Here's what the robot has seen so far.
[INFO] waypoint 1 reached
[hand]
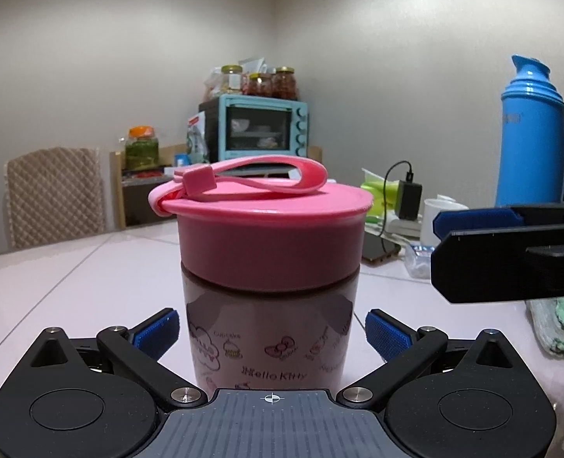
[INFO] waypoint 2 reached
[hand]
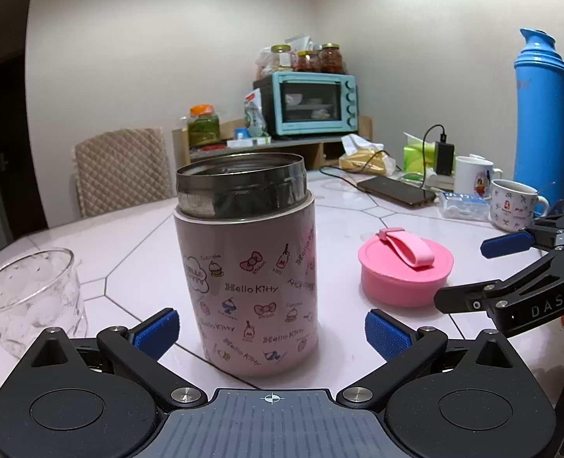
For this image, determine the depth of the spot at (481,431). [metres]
0.039m
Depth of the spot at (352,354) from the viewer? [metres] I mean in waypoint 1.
0.222m
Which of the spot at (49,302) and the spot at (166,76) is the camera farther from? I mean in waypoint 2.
the spot at (166,76)
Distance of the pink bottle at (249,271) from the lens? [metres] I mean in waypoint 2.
0.145m
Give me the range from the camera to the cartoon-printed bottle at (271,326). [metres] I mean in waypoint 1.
0.097m
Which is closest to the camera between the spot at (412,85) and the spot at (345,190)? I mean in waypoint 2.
the spot at (345,190)
